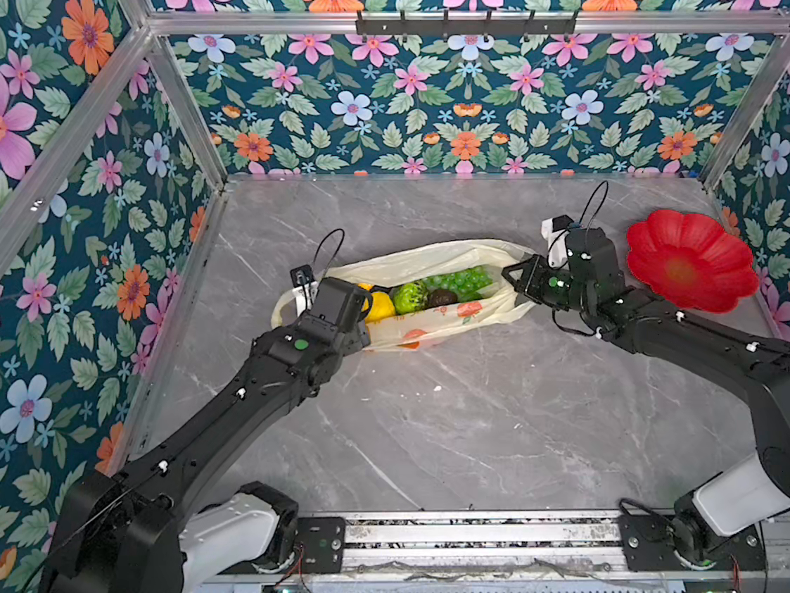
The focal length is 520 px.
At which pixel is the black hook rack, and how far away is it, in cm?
(446, 26), 93.5 cm
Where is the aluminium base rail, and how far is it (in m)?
(557, 568), 0.737 m
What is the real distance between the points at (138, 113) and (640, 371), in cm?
104.4
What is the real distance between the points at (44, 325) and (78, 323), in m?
0.07
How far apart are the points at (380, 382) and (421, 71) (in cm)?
61.6
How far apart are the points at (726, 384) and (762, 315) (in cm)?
63.7
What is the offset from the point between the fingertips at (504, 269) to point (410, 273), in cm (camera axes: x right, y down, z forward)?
-16.3, 0.8, 0.3
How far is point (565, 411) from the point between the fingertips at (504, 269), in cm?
26.5
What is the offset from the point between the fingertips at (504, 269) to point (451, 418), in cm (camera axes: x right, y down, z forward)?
-9.1, 25.2, -1.9
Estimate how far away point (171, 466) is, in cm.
44.4
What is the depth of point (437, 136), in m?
1.18
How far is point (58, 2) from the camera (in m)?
0.76
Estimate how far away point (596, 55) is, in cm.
102.3
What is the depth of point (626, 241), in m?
1.07
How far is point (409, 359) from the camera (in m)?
0.95
